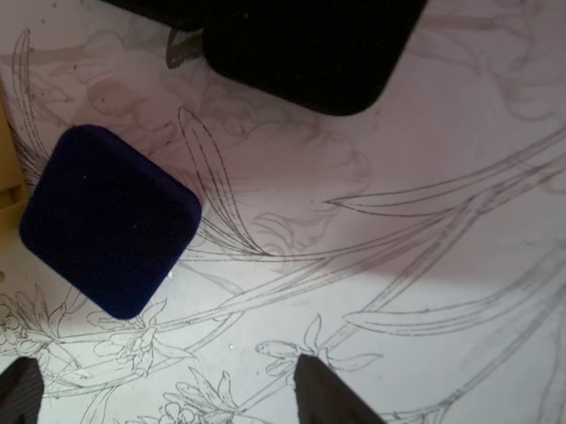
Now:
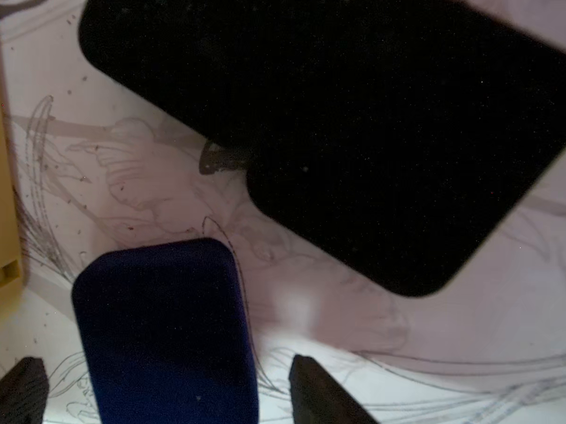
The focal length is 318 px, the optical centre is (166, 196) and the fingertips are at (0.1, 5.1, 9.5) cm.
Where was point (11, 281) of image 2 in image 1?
[18, 202]
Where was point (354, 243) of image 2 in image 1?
[298, 72]
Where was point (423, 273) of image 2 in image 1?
[360, 88]
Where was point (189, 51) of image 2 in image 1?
out of view
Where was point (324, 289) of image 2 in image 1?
[292, 150]
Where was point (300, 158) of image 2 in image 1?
[240, 9]
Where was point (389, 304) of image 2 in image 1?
[350, 148]
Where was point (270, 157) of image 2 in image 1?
[217, 16]
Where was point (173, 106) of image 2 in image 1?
[135, 3]
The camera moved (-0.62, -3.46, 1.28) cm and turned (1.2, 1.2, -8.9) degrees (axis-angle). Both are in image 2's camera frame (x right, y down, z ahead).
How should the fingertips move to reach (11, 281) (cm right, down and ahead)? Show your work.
In image 1: (18, 202)
Lens distortion: small
With the camera's turn undone = (18, 202) rotated by (-1.2, -1.2, 8.9) degrees = (10, 185)
Disparity in y = 185 - 281 = -96 px
Pixels from centre = 185 - 196 = -11 px
Depth = (focal length * move down - pixels from centre * move ahead) / disparity = (318 * (-3.46) - (-11) * 1.28) / (-96) = (-1100.28 - (-14.08)) / (-96) = -1086.2 / (-96) = 11.3 cm
Right of the camera ≈ -5.6 cm
Down from the camera ≈ 2.8 cm
From the fingertips = (right, down, depth) - fingertips = (-5.6, 2.8, 11.3) - (0.1, 5.1, 9.5) = (-5.7, -2.3, 1.8) cm
Between the fingers? no
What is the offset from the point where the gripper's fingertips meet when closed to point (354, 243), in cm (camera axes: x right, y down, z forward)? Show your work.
In image 1: (298, 72)
Lens distortion: small, but non-square pixels can throw off triangulation
Depth by eye ≈ 7.7 cm
Right of the camera = (x - centre x) * depth / focal length = (354 - 166) * 7.7 / 318 = 4.6 cm
Down from the camera = (y - centre y) * depth / focal length = (243 - 196) * 7.7 / 318 = 1.1 cm
From the fingertips = (right, down, depth) - fingertips = (4.6, 1.1, 7.7) - (0.1, 5.1, 9.5) = (4.5, -4.0, -1.8) cm
Between the fingers? no
